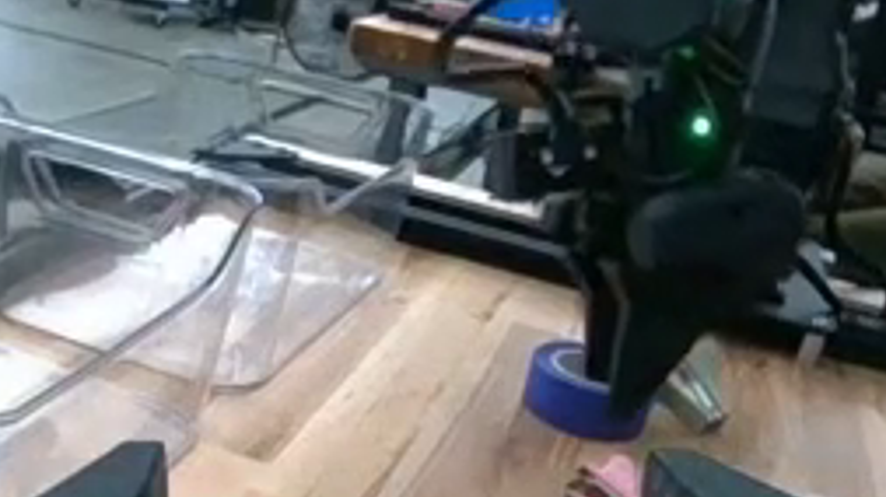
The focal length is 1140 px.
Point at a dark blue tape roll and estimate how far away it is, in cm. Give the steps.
Position in the image: (569, 400)
Edges: (533, 358), (624, 440)
Size in the image = sqrt((624 - 533)**2 + (440 - 358)**2) = 122 px
True size ~ 5.9 cm
Distance = focal length * true size / size in the image = 1140 * 5.9 / 122 = 55.1 cm
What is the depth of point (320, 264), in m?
0.706
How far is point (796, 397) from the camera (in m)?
0.647
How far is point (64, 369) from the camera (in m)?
0.526
